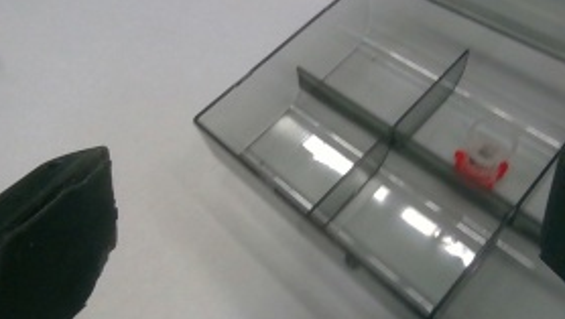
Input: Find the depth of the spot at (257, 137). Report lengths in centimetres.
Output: 23.2 cm, roughly.
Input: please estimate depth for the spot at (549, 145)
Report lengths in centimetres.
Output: I'd say 20.5 cm.
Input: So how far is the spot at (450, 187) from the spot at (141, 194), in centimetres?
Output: About 15.1 cm apart.
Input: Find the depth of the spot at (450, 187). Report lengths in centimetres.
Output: That's 19.7 cm.
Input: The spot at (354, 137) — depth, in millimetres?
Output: 223 mm from the camera.
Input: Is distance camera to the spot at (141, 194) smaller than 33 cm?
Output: yes
